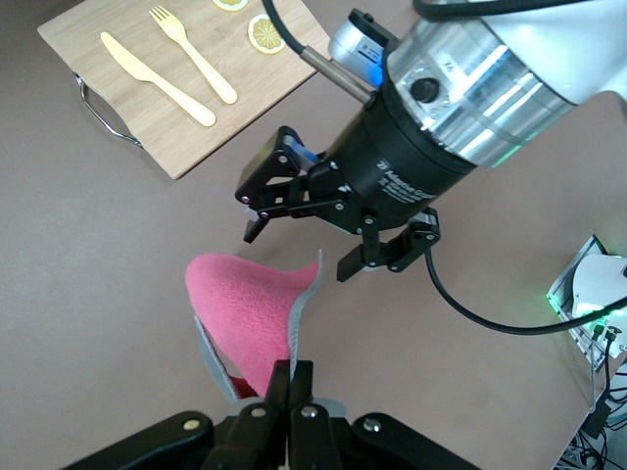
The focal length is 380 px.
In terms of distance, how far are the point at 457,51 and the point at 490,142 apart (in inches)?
2.16

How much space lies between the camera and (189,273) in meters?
0.214

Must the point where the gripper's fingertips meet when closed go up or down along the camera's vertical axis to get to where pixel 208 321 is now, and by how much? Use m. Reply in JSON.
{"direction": "up", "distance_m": 0.020}

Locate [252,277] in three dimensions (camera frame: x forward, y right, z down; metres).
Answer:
(0.206, -0.035, 0.021)

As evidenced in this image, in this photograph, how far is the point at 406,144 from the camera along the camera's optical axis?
9.34 inches

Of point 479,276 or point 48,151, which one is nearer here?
point 48,151

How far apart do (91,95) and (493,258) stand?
0.716 metres

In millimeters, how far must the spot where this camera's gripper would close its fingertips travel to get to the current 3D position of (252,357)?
21

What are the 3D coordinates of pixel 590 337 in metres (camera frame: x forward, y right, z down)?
(0.792, 0.576, 0.207)

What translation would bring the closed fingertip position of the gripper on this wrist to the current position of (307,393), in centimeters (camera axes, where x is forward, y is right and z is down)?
(-3.0, 0.7, -0.8)

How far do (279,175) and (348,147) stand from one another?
62 mm

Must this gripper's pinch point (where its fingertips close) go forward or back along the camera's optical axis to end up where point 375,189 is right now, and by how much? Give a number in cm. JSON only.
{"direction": "forward", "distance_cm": 10.2}

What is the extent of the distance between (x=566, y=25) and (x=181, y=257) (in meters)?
0.488

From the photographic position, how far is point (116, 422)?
0.496 meters

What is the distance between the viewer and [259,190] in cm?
31.3

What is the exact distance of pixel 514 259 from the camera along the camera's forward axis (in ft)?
2.454

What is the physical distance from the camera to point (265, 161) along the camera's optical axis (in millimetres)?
290

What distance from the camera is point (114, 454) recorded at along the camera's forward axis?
0.313ft

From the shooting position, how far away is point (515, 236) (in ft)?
2.463

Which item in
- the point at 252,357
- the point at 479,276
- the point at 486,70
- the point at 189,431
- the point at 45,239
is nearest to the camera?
the point at 189,431

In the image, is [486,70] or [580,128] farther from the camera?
[580,128]

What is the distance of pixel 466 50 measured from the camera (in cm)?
19.3

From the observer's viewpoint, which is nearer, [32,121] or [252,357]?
[252,357]

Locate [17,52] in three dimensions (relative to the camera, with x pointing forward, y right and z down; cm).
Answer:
(47.7, -37.8, -23.6)

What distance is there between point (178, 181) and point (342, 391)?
1.340 feet

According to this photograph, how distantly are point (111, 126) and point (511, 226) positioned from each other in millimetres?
718

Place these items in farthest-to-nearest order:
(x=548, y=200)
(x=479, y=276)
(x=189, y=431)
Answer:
(x=548, y=200), (x=479, y=276), (x=189, y=431)
